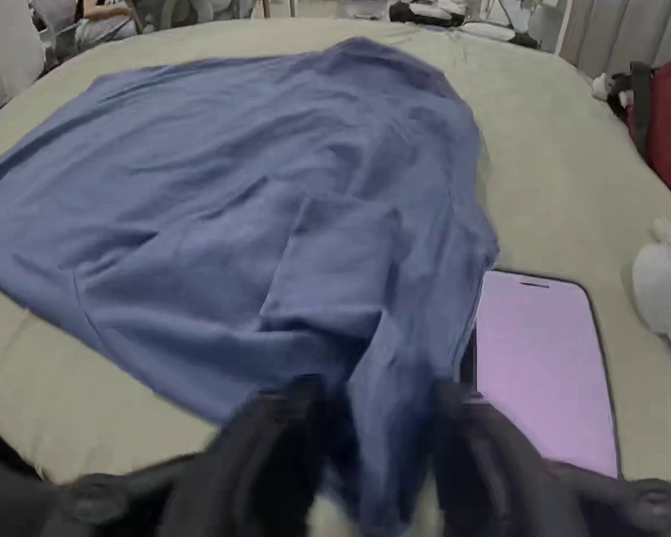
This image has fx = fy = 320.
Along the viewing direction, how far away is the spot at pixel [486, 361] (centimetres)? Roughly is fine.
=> 13 centimetres
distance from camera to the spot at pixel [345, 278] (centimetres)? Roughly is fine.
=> 15 centimetres
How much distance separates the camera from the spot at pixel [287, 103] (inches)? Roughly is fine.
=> 12 inches
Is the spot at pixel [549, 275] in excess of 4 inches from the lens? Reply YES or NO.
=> YES
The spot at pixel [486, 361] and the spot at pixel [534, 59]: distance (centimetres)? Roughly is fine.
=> 86 centimetres
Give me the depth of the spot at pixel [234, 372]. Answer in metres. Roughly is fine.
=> 0.13 metres
